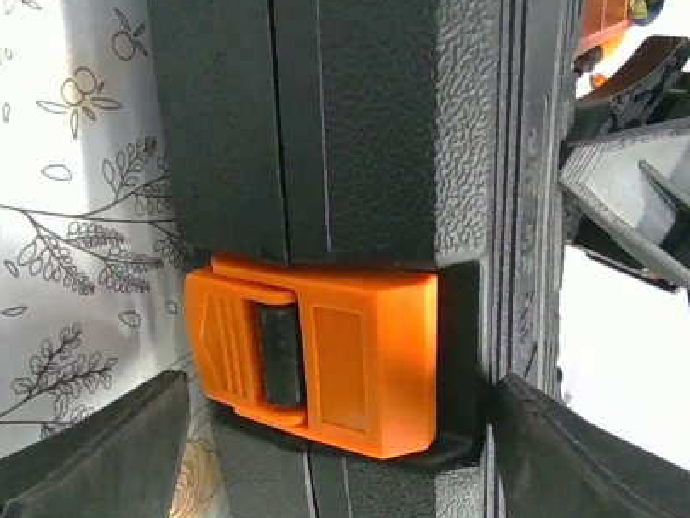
### the depth at the orange latch at (367,319)? Answer in a sentence.
The camera is separated from the orange latch at (367,319) by 0.122 m.

### How far laterally do the gripper fingers have to travel to be aligned with the orange latch at (367,319)? Answer in a sentence.
The lateral shift required before the jaws line up with the orange latch at (367,319) is 0.006 m right.

